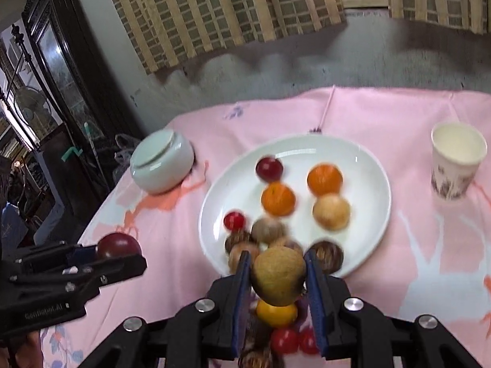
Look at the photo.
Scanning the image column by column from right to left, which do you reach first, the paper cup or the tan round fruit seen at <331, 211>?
the paper cup

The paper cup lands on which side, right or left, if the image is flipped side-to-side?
left

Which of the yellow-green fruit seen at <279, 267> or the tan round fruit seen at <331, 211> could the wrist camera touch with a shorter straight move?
the yellow-green fruit

